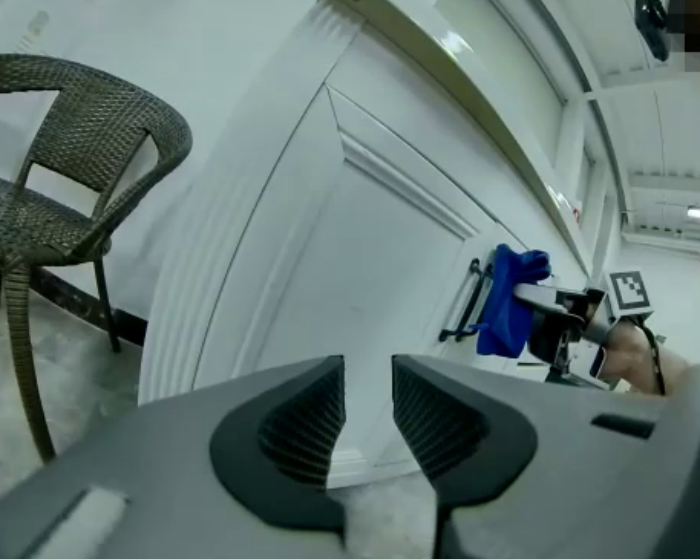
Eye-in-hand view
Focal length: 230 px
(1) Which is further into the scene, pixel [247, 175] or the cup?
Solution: no cup visible
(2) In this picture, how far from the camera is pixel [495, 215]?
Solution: 28.8 centimeters
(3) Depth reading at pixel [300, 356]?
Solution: 23.8 centimeters
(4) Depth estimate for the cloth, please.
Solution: 28.1 centimeters
